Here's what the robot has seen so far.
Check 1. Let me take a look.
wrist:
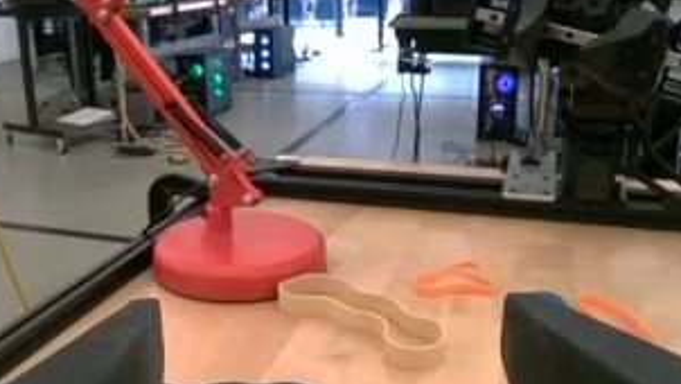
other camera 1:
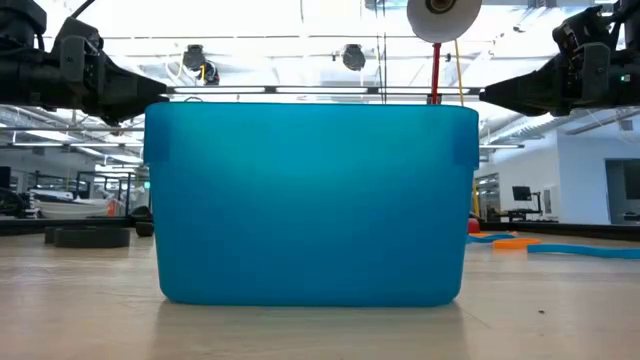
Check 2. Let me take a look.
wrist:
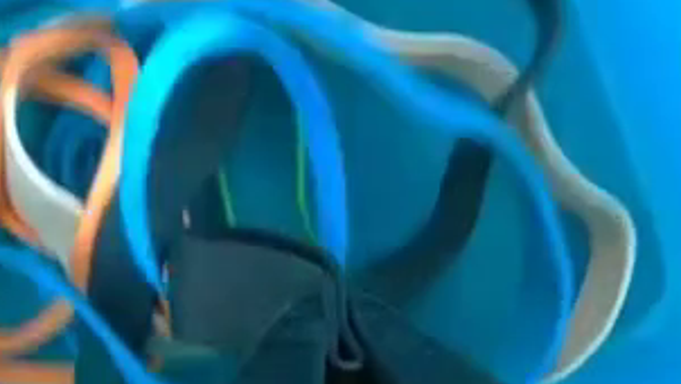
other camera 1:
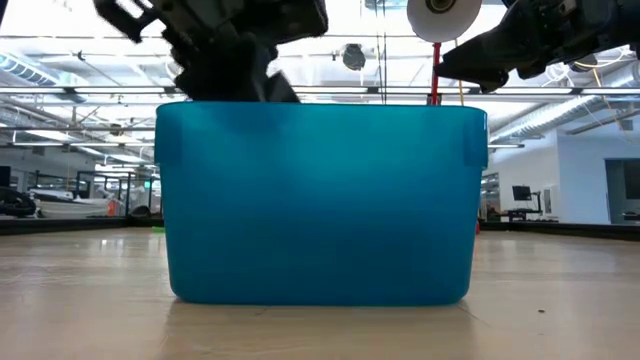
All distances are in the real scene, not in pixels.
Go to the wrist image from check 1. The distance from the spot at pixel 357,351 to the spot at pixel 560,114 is 369 millimeters.
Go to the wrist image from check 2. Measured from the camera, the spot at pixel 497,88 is 167 millimeters away.
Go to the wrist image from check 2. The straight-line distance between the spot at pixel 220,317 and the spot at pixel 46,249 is 45 millimeters.
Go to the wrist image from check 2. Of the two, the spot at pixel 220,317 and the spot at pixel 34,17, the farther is the spot at pixel 34,17.
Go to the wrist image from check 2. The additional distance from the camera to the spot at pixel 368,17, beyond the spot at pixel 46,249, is 37 millimeters.
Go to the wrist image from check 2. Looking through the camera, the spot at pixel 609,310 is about 169 millimeters away.
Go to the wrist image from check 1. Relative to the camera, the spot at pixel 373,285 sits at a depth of 584 millimeters.
